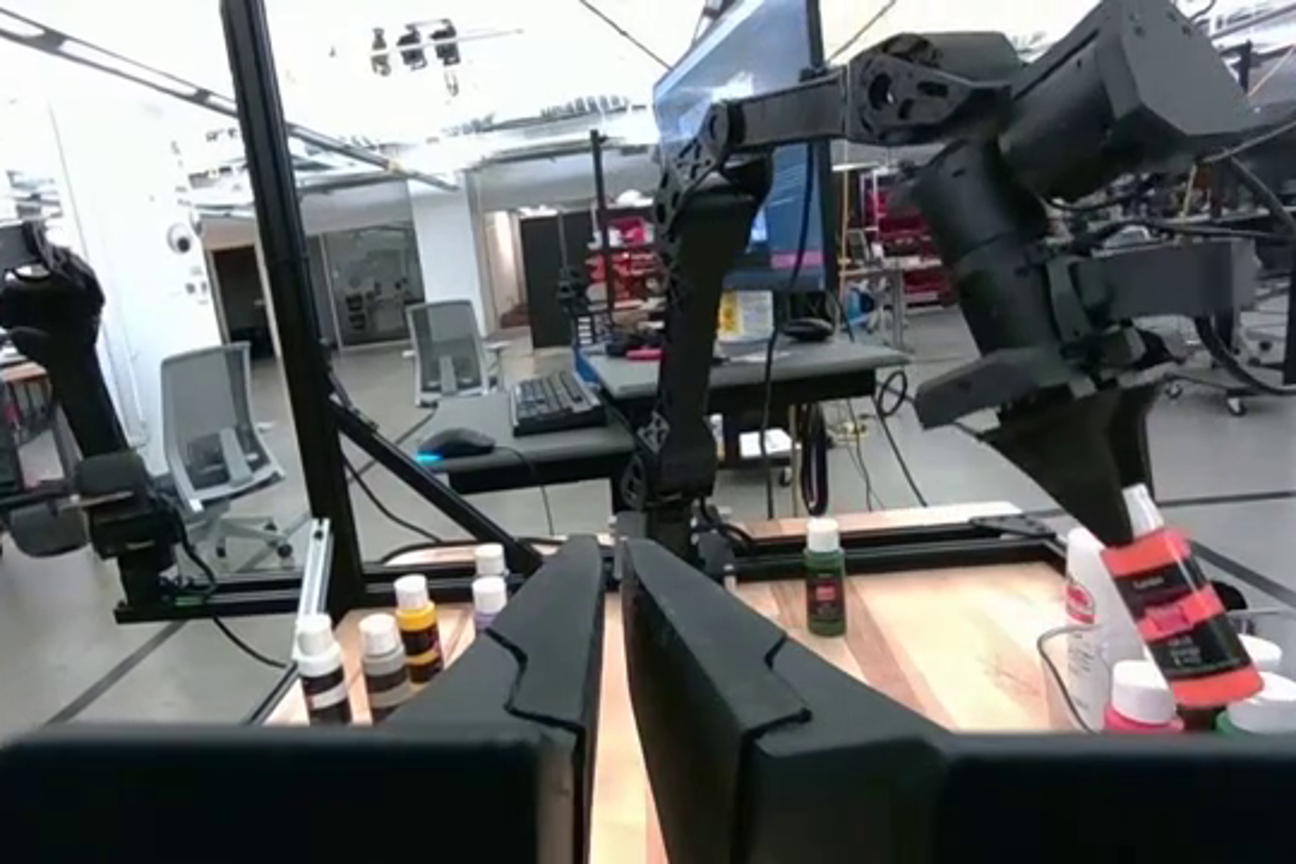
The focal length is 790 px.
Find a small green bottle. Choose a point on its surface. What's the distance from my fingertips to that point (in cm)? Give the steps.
Where the fingertips would meet: pixel (618, 571), depth ≈ 10.9 cm
Small green bottle: pixel (824, 555), depth ≈ 69.0 cm
Ahead = object depth − fingertip depth = 69.0 − 10.9 = 58.1 cm
Right of the fingertips ≈ 23.8 cm
Down from the fingertips ≈ 8.6 cm
Total distance = √(ahead² + right² + down²) = √(58.1² + 23.8² + 8.6²) = 63.4 cm
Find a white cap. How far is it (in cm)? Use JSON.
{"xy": [1141, 687], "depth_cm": 41.0}
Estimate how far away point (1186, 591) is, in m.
0.370
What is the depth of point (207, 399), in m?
3.327
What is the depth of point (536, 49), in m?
4.920
